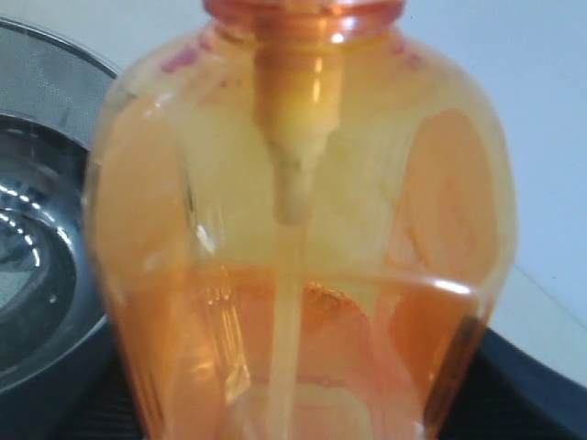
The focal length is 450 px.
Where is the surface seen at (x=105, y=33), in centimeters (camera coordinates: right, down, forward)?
(-12.5, -11.3, 30.6)

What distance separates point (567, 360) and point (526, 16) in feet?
0.889

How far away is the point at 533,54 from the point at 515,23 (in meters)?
0.025

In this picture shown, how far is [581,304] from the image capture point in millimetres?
396

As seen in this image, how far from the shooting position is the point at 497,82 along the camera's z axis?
13.06 inches

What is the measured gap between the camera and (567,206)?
1.206ft

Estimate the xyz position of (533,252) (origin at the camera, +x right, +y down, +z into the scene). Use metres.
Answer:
(0.211, 0.045, 0.400)

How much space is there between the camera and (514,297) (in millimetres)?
391

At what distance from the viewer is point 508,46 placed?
0.315m

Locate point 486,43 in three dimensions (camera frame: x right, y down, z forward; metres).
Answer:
(0.136, -0.111, 0.320)

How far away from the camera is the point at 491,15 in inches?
12.19

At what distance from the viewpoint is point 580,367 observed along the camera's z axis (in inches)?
14.70

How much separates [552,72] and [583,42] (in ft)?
0.083

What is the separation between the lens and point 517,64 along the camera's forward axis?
31.8 centimetres

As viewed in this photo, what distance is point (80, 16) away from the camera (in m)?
0.304
